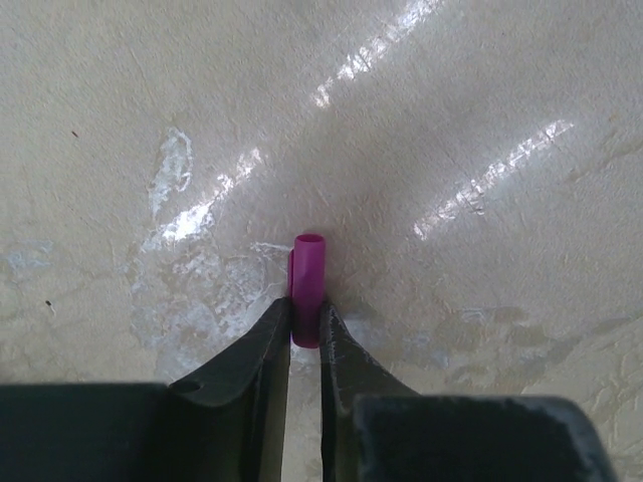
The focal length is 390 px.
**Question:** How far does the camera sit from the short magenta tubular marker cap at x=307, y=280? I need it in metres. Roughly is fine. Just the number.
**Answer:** 0.14

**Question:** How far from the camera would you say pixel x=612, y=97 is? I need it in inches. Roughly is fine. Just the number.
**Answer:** 5

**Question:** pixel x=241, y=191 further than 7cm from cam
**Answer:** Yes.

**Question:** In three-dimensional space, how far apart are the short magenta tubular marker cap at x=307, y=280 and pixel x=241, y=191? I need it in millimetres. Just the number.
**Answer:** 40

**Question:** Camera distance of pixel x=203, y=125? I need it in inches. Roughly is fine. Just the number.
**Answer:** 5

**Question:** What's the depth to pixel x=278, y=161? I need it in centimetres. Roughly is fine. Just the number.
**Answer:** 13

